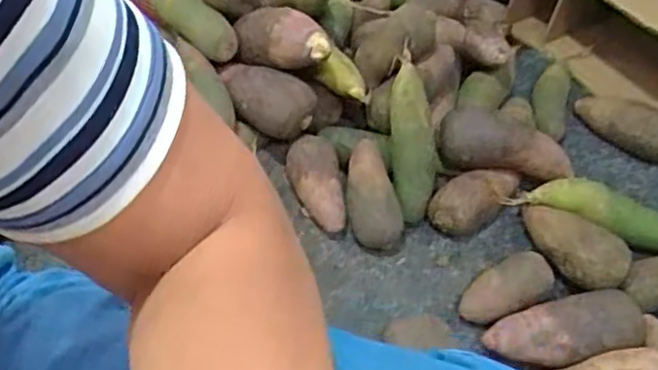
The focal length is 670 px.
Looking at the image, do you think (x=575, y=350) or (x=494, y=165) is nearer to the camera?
(x=575, y=350)

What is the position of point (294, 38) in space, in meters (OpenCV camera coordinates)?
(-0.043, -0.179, 0.827)

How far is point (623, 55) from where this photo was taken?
1062 millimetres

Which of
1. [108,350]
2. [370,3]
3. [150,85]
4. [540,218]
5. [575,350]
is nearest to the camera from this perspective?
[150,85]

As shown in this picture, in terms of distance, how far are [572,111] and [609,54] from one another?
0.408ft

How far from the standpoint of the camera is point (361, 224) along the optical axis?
0.836m

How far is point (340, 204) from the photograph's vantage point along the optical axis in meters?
0.866

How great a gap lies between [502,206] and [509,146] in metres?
0.079

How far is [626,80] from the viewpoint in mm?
1043

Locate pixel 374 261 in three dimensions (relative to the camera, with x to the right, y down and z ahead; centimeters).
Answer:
(5.7, 9.7, 84.8)

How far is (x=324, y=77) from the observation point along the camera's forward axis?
2.963ft

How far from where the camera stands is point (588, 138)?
1.006m

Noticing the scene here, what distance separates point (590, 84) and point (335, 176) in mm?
458

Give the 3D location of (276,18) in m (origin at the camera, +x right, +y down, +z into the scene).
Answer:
(-0.065, -0.207, 0.841)

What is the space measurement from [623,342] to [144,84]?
0.669 meters

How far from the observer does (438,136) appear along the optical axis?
91.7 cm

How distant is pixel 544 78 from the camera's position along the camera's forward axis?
1.092 metres

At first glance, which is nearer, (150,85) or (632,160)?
(150,85)

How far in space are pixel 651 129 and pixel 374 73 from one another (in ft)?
1.335

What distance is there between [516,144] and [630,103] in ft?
0.818

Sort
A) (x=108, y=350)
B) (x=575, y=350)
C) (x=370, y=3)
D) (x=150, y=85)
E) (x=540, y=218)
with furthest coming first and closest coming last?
(x=370, y=3)
(x=540, y=218)
(x=575, y=350)
(x=108, y=350)
(x=150, y=85)

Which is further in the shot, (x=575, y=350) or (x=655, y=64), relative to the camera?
(x=655, y=64)

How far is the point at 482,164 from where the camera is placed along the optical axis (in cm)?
90.8
